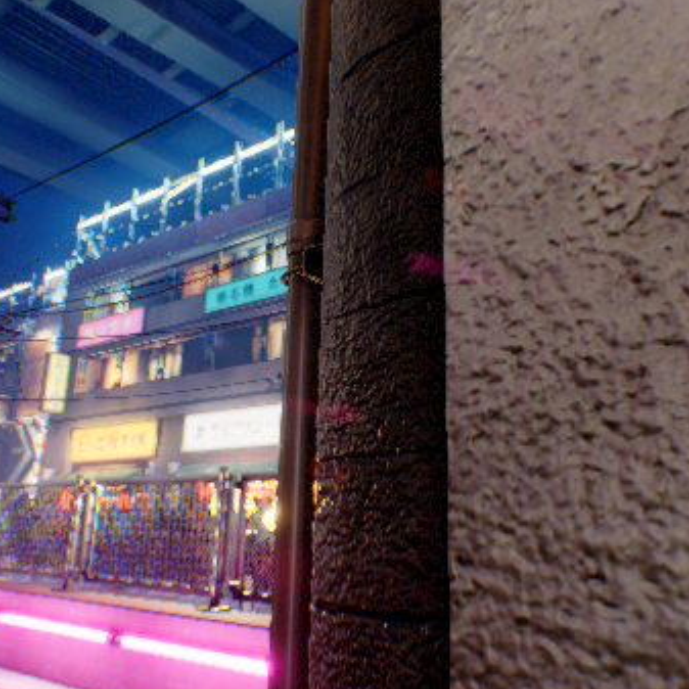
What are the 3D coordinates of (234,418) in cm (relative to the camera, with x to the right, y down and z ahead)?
(-359, 244, 2193)

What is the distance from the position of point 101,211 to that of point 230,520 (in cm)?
5322

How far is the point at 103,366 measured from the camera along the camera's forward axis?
2856 cm

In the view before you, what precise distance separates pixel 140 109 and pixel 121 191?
9.19m

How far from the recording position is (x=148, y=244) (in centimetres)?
2722

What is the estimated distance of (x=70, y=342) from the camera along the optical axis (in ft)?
96.7

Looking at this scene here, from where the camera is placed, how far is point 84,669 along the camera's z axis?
21.6 ft

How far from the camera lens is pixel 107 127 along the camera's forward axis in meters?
40.5

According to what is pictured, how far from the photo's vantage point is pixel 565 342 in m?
1.02

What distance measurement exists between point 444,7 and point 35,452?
37.0m

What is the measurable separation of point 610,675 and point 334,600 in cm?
94

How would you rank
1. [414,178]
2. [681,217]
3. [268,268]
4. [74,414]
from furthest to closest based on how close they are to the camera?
[74,414] → [268,268] → [414,178] → [681,217]

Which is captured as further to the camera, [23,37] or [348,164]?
[23,37]

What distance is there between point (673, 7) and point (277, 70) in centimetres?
3590

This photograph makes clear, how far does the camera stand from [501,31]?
1.23 metres

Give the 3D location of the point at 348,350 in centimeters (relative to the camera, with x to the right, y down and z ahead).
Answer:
(2, 2, 184)

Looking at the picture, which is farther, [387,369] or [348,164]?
[348,164]

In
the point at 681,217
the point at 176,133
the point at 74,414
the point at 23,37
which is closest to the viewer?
the point at 681,217

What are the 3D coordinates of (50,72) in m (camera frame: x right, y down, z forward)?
(-16.40, -15.27, 37.82)

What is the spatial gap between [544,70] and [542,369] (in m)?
0.54

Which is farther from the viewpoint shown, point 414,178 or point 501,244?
point 414,178

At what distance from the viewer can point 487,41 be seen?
1.24m

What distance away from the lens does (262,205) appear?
76.0 ft
